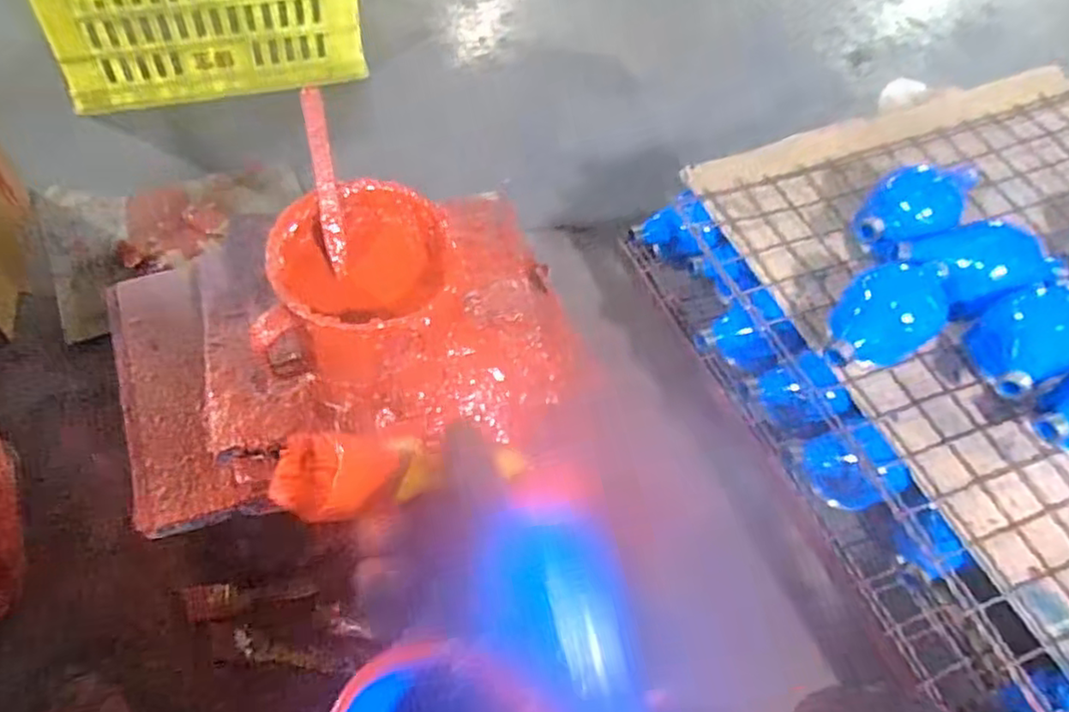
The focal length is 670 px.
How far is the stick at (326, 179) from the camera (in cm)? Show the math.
Edge pixels: (310, 86), (340, 273)
True size ≈ 14.3 cm
Size in the image = √((340 − 310)² + (273 − 86)²) = 189 px
Distance from the camera = focal length × true size / size in the image = 670 × 14.3 / 189 = 50.7 cm
